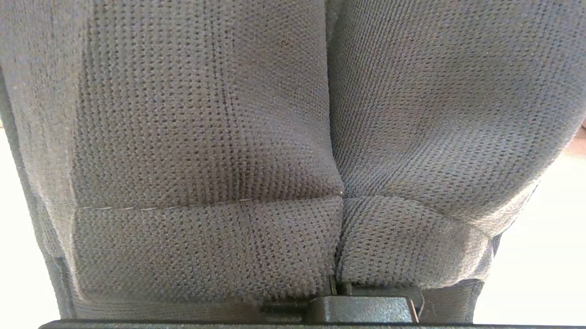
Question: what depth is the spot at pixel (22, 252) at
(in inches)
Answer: 30.9 in

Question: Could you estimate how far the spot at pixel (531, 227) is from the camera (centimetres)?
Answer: 90.0 cm

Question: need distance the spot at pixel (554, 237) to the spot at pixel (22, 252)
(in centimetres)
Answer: 151.5 cm

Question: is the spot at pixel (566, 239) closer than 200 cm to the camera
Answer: Yes

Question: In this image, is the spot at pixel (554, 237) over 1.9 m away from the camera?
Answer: No

